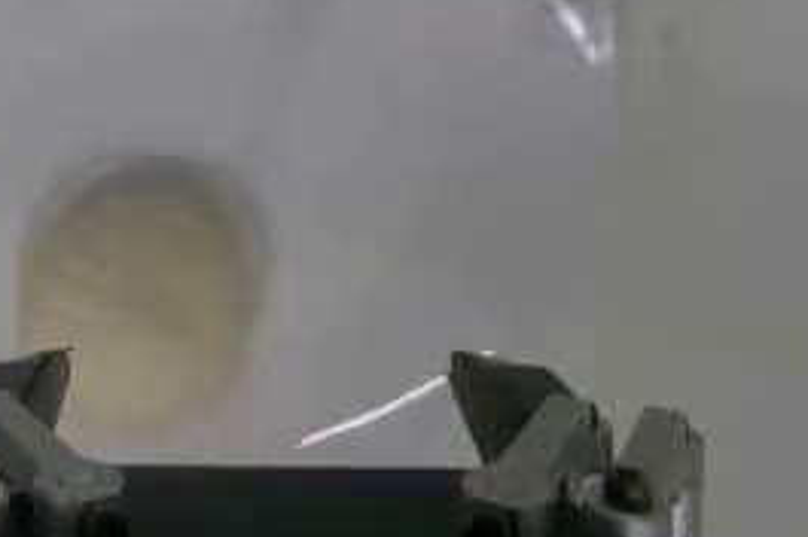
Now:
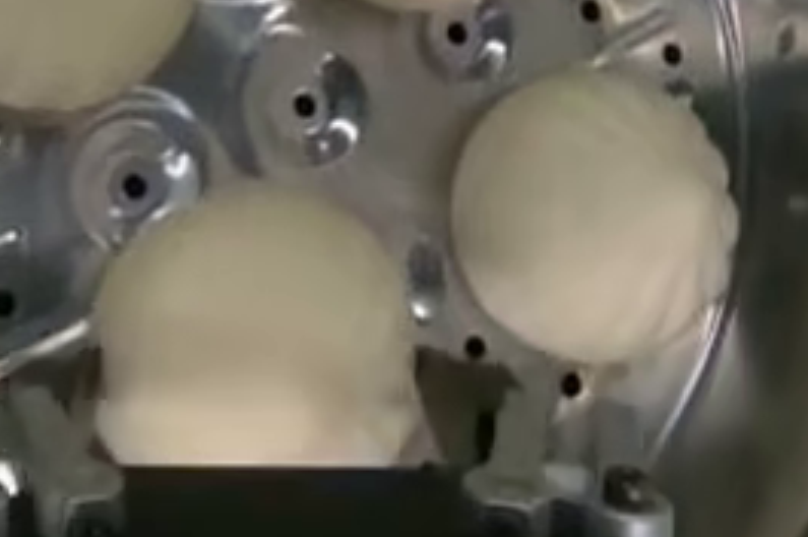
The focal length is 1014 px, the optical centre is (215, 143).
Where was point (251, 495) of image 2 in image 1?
on the gripper
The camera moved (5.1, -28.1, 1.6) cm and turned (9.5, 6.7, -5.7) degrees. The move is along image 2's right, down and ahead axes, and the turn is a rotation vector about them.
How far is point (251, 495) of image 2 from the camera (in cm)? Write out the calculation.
In image 1: it moves with the camera, so can't triangulate
Depth ≈ 15.9 cm
